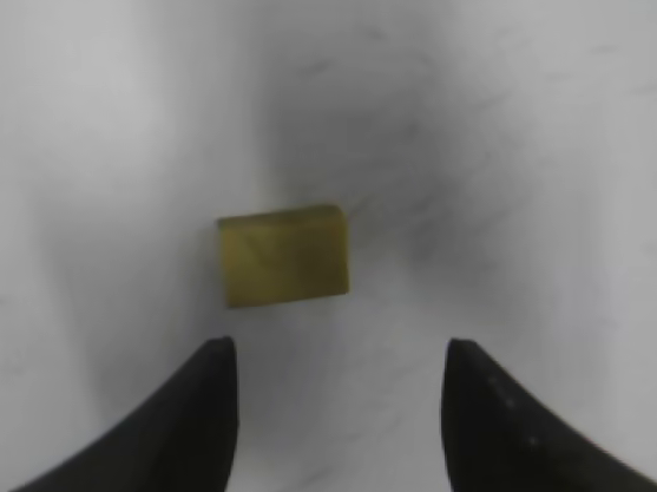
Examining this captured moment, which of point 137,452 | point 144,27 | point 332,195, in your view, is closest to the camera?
point 137,452

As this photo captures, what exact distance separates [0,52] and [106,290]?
0.061 metres

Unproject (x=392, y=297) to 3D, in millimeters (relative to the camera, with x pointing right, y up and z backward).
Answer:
(18, -15, -166)

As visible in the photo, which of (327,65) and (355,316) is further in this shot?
(355,316)

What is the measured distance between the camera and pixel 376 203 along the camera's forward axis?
15.6 cm

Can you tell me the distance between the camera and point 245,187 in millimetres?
148

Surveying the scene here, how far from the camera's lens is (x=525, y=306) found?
17.5 cm

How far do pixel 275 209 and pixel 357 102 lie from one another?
0.114 ft

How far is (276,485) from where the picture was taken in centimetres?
18.1

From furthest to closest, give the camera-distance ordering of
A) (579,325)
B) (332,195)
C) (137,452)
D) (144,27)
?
1. (579,325)
2. (332,195)
3. (144,27)
4. (137,452)

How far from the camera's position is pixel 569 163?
0.161 m

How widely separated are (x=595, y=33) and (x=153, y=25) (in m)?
0.111

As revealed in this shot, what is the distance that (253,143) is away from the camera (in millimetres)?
145

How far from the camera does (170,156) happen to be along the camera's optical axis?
143 millimetres

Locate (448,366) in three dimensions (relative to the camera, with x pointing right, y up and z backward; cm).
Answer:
(2.4, -2.4, -11.5)

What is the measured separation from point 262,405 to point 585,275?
10.3 cm

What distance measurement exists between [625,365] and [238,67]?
15.0cm

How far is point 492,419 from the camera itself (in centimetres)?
9.1

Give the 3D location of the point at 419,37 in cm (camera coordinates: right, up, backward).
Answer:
(2.3, 5.2, -14.3)

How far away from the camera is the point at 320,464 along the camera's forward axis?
0.182 m

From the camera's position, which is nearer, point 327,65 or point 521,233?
point 327,65

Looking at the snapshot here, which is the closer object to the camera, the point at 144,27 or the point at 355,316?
the point at 144,27
